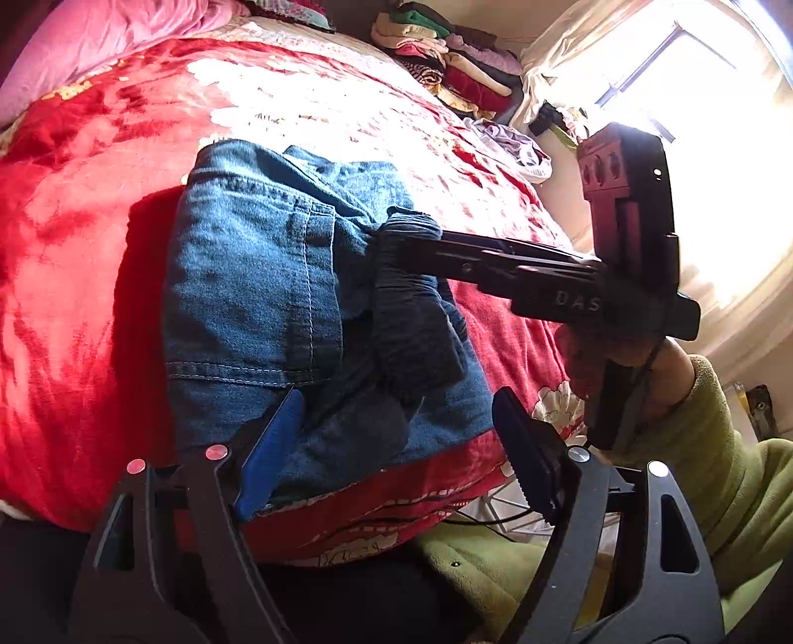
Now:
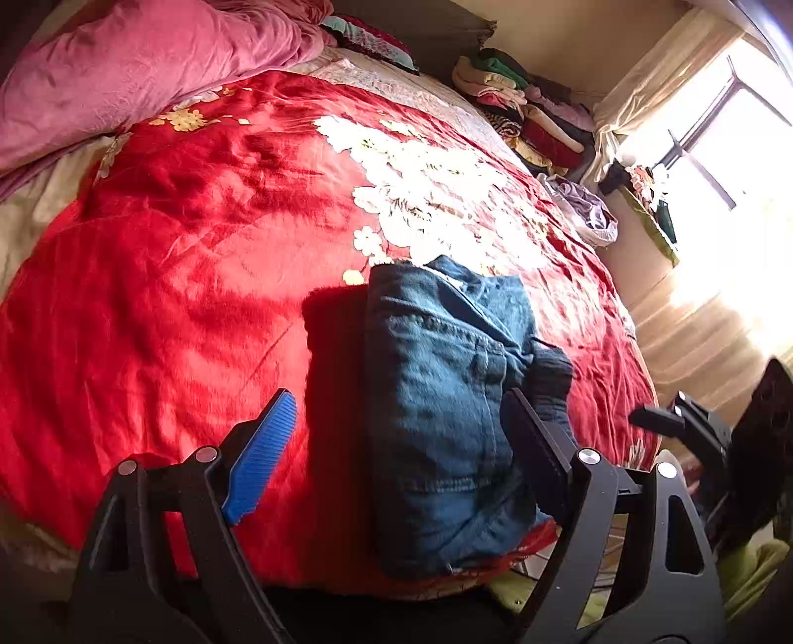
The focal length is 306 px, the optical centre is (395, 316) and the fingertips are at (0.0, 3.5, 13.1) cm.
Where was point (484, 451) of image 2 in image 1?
[292, 327]
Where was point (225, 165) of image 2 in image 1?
[97, 115]
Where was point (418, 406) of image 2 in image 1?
[202, 268]
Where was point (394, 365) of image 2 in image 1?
[185, 229]
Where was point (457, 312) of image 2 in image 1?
[279, 177]
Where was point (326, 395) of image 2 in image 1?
[136, 284]
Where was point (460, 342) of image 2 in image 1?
[272, 202]
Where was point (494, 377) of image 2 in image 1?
[318, 238]
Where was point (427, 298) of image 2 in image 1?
[242, 165]
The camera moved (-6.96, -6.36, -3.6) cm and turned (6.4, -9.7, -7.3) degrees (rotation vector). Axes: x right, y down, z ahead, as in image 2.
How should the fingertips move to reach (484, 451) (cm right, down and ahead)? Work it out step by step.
Match in image 1: (292, 327)
Lens distortion: too large to triangulate
Estimated depth ≈ 15.7 cm
Right of the camera ≈ 5.1 cm
Down from the camera ≈ 7.7 cm
Offset = (right, down, depth) − fingertips = (5.1, 7.7, 15.7) − (0.0, 3.5, 13.1) = (5.1, 4.2, 2.6) cm
Between the fingers? no
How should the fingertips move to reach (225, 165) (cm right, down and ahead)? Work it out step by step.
Match in image 1: (97, 115)
Lens distortion: too large to triangulate
Estimated depth ≈ 22.7 cm
Right of the camera ≈ -15.8 cm
Down from the camera ≈ -14.0 cm
Offset = (right, down, depth) − fingertips = (-15.8, -14.0, 22.7) − (0.0, 3.5, 13.1) = (-15.8, -17.5, 9.6) cm
Between the fingers? no
